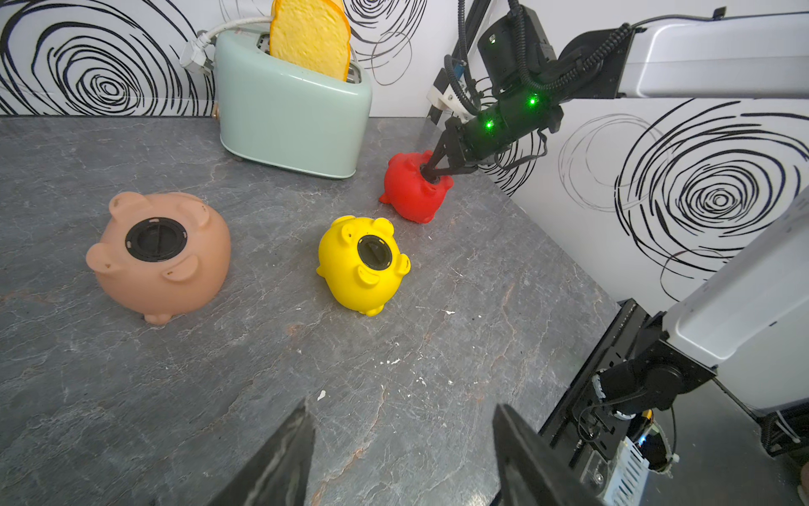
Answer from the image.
Move the jaws to point at the mint toaster @ (293, 110): how far each way? Spell it out.
Answer: Left sixteen centimetres, up eight centimetres.
Is the pink pig @ (167, 281) leftward or rightward of the gripper?
Answer: Left.
find the forward offset of the mint toaster @ (293, 110) from the fingertips along the approach axis
Spell it out.
Answer: Forty-one centimetres.
How far is the pink pig @ (167, 281) beyond where the jaws currently end, along the gripper axis? Spell it out.
Answer: Fifteen centimetres.
